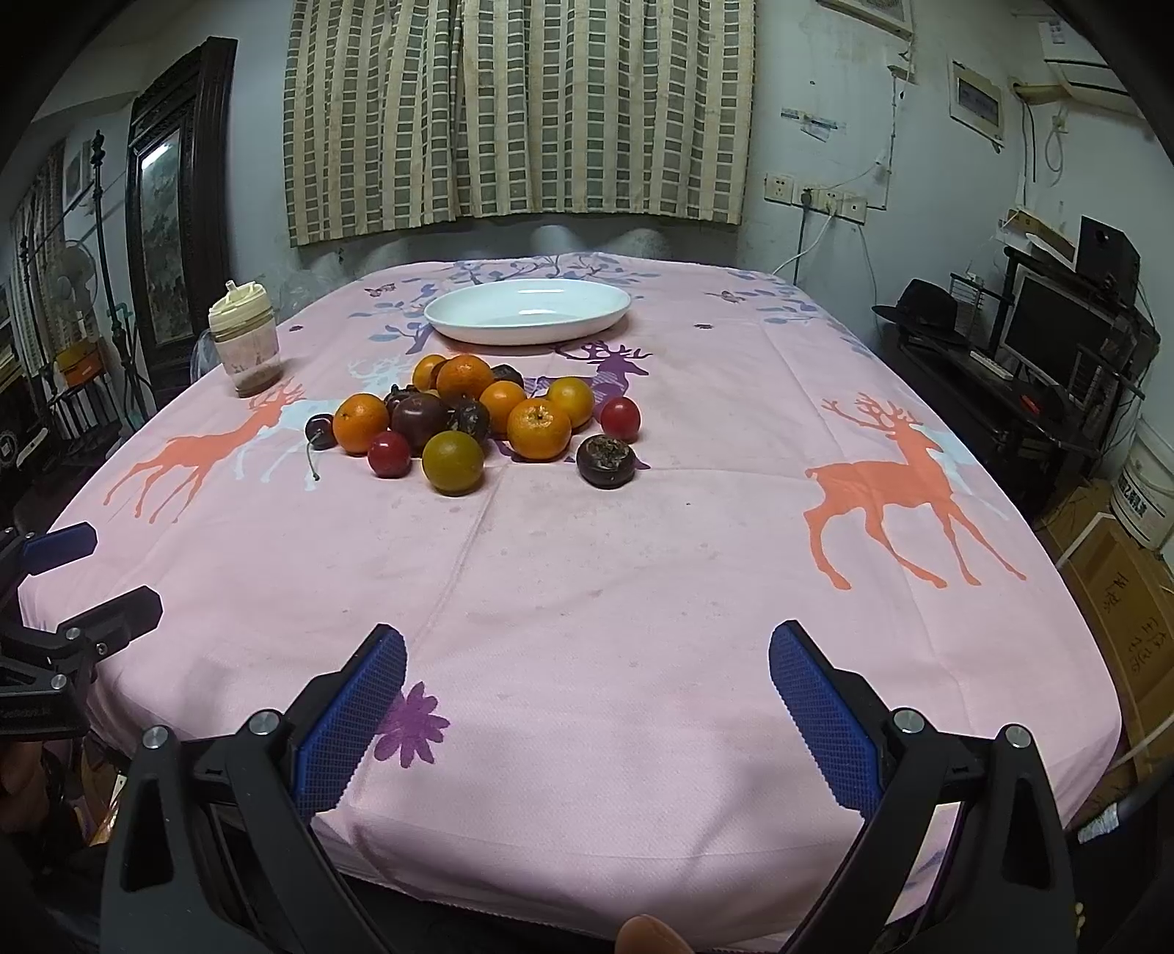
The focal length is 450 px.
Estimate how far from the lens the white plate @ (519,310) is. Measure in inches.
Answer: Depth: 22.2 in.
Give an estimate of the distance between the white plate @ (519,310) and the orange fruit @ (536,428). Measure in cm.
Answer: Estimated: 35.4 cm.
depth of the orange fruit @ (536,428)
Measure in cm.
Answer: 28.4 cm, roughly.
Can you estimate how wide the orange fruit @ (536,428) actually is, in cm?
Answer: Something like 4.1 cm.
